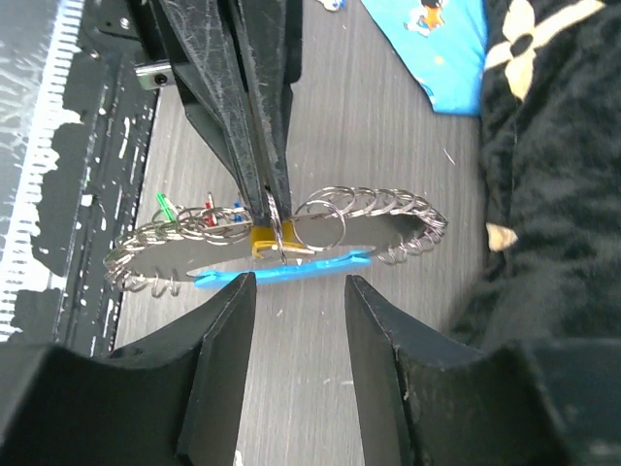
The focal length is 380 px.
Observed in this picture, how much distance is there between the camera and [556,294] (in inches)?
13.56

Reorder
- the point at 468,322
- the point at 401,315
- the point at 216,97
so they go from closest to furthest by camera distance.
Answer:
the point at 401,315 < the point at 216,97 < the point at 468,322

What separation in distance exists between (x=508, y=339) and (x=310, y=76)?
380 millimetres

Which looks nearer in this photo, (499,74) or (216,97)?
(216,97)

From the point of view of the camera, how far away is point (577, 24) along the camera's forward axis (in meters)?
0.380

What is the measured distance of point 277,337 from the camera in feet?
1.441

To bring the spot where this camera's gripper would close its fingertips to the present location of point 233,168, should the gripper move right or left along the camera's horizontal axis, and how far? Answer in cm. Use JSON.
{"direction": "left", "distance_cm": 2.9}

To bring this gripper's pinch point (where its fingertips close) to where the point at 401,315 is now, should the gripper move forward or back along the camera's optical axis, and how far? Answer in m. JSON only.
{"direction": "back", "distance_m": 0.049}

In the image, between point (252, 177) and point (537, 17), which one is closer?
point (252, 177)

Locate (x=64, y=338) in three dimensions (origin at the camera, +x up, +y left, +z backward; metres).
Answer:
(-0.109, 0.260, -0.408)

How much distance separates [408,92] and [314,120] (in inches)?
5.32

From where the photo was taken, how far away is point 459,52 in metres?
0.505

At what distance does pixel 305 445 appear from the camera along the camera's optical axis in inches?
16.82

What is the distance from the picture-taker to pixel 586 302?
1.063 ft

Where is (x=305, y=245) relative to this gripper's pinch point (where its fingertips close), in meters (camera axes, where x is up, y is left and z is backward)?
(0.015, -0.002, -0.012)

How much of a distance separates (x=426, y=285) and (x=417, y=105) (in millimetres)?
237

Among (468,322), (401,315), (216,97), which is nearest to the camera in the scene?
(401,315)

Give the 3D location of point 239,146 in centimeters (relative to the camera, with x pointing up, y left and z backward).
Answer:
(3.3, 2.4, -13.7)

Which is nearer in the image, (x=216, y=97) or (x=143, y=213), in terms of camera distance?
(x=216, y=97)

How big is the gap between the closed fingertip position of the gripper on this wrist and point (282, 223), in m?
0.024

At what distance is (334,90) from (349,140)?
0.069m

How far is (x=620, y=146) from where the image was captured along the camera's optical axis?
13.45 inches

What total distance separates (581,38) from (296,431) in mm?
508

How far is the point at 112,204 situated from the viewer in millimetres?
434

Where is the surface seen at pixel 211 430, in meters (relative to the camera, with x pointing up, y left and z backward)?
(-0.041, 0.020, -0.079)

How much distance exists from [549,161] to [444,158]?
0.130 meters

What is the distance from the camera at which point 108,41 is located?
45.5cm
